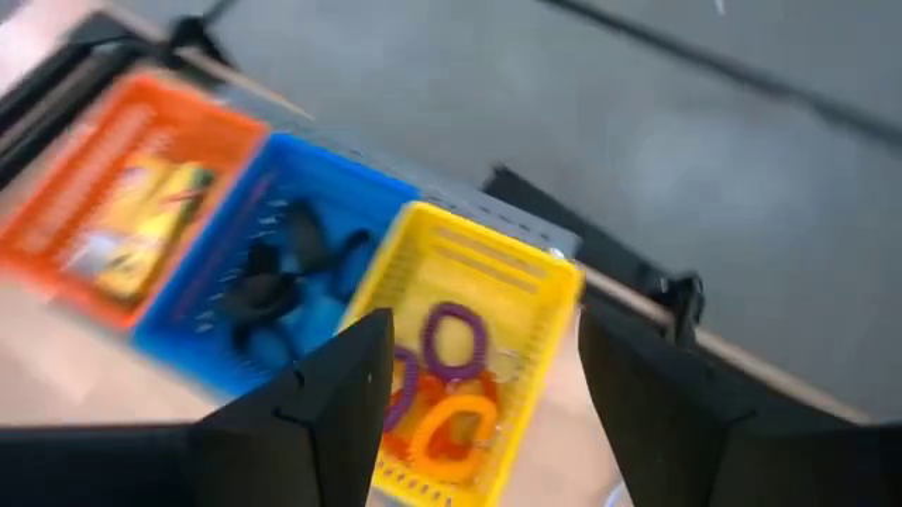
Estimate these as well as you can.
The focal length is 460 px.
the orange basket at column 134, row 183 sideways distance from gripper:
left by 235 mm
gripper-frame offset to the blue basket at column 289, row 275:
left by 122 mm; down by 72 mm; forward by 197 mm
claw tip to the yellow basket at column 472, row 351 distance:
202 mm
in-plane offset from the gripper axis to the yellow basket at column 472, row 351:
right by 5 mm; down by 113 mm
